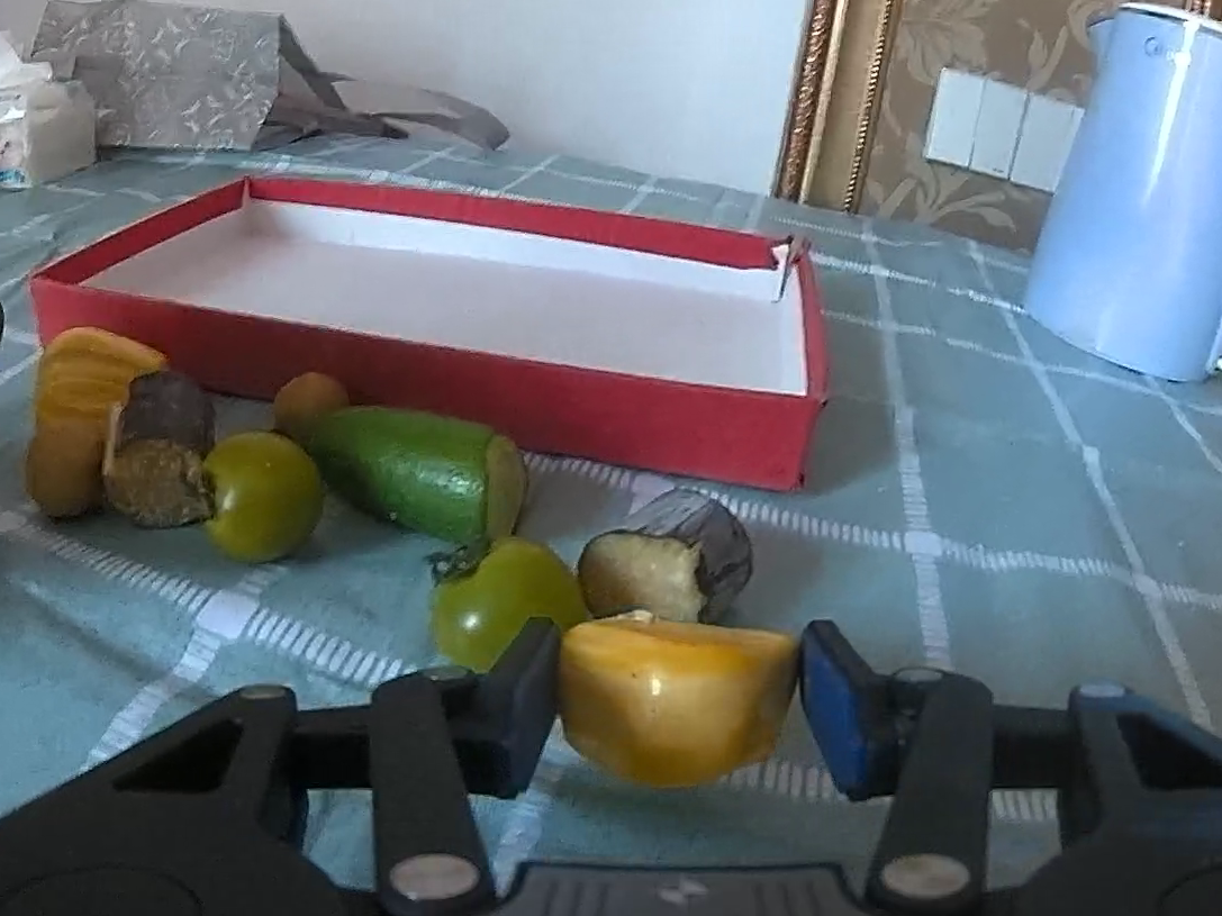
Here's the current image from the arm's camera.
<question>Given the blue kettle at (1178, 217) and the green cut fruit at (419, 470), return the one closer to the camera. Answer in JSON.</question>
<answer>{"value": "green cut fruit"}</answer>
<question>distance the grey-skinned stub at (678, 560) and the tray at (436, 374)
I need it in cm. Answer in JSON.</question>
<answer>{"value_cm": 11.5}</answer>
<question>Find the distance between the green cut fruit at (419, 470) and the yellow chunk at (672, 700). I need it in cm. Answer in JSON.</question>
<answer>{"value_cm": 12.6}</answer>
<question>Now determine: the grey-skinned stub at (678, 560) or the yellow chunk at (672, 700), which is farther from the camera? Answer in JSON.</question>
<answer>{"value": "grey-skinned stub"}</answer>
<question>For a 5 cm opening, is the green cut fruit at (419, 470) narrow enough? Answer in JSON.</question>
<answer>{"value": true}</answer>
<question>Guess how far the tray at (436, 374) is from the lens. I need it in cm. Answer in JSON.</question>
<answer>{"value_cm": 26.4}</answer>
